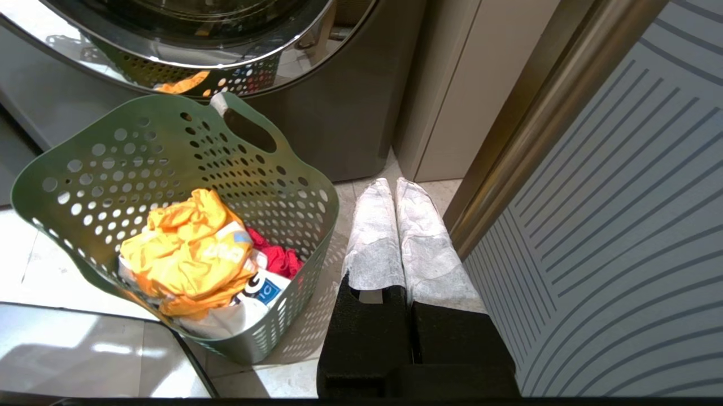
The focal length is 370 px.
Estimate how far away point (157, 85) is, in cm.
55.9
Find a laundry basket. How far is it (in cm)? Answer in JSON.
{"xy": [161, 150], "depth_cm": 64.3}
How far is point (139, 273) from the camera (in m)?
0.62
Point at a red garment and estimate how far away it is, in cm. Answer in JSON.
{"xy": [284, 264], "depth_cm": 66.8}
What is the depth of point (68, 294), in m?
0.69
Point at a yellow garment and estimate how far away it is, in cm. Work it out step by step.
Pixel: (187, 258)
Edges: (165, 208), (219, 306)
Apparent size = √((219 - 165)² + (306 - 208)²) = 112 px
Actual size ≈ 20.9 cm
Depth = focal length · actual size / apparent size = 370 · 20.9 / 112 = 69.0 cm
